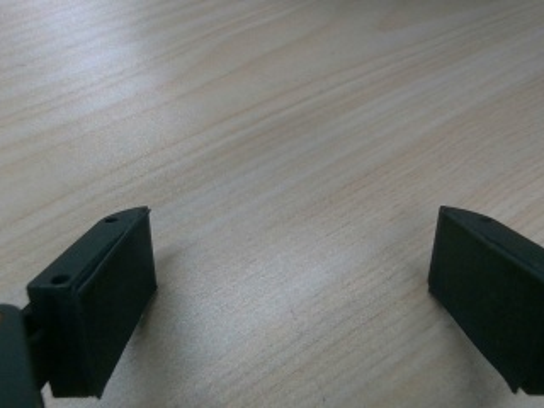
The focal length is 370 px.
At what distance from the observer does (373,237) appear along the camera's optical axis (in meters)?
0.148

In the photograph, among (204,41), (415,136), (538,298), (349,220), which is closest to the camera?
(538,298)

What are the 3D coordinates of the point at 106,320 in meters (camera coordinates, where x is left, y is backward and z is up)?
(0.035, -0.076, -0.024)

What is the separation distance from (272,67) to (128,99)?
0.255ft

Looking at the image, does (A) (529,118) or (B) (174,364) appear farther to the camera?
(A) (529,118)

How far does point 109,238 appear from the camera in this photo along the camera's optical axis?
0.082 m

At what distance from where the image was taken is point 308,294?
135 mm

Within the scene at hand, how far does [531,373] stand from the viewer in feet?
0.236

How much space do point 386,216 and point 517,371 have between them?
8.3 cm

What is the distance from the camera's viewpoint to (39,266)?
0.460 ft

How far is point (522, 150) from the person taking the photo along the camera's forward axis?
17.3 cm

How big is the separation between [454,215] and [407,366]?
0.194ft

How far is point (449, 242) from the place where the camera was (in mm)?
95

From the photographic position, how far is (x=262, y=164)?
167mm

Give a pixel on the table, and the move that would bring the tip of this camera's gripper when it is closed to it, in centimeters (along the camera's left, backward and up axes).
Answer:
[271, 128], offset (0.8, -6.4, 4.4)

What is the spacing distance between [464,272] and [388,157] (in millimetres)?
89

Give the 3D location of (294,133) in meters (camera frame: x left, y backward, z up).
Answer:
(-0.011, -0.176, 0.034)
